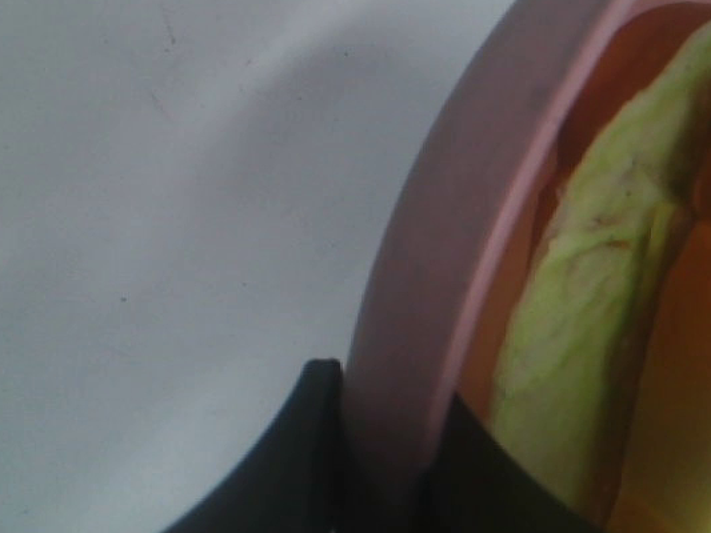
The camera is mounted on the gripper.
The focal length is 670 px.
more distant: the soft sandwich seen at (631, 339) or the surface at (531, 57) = soft sandwich seen at (631, 339)
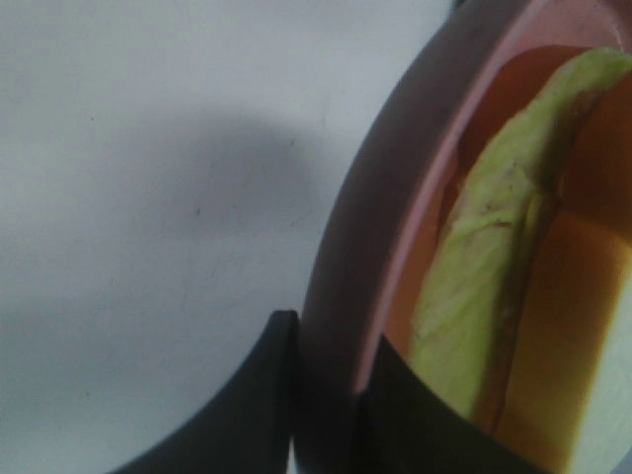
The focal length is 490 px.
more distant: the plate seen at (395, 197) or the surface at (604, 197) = surface at (604, 197)
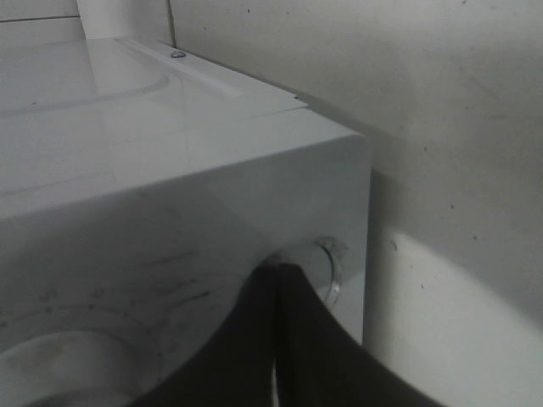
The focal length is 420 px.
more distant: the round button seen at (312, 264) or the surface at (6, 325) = round button seen at (312, 264)
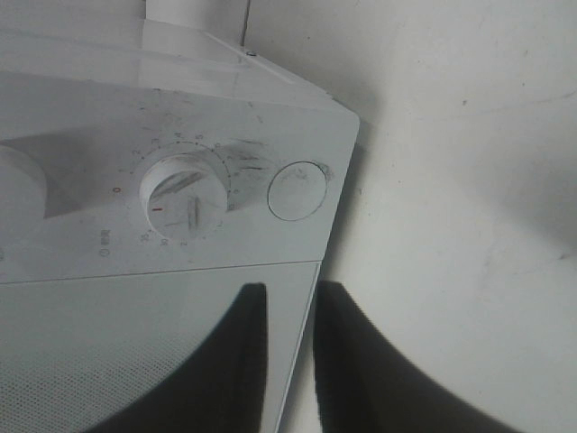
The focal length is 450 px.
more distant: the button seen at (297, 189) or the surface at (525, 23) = button seen at (297, 189)
